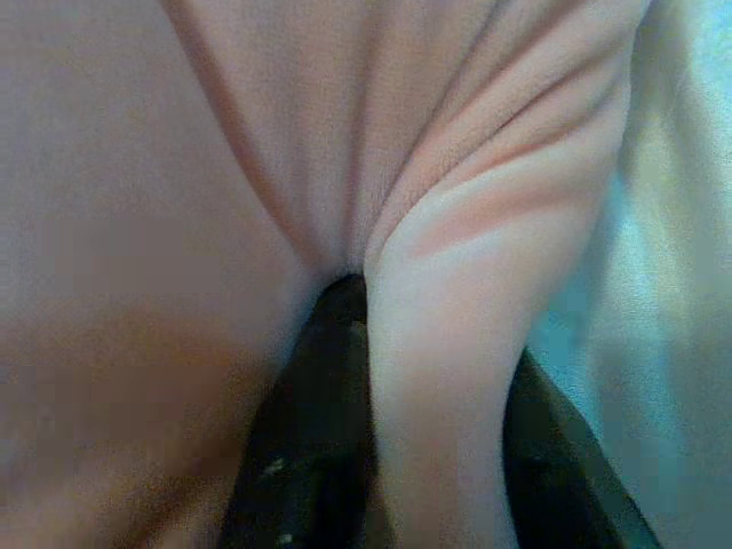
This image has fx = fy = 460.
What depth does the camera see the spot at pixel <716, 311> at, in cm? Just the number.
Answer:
9
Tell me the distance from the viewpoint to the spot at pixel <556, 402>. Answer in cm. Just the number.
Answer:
6
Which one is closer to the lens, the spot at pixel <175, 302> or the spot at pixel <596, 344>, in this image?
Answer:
spot at pixel <175, 302>
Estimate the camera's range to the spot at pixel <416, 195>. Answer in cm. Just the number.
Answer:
8
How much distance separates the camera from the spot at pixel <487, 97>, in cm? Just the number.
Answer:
7
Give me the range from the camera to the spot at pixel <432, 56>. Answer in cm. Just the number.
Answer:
7
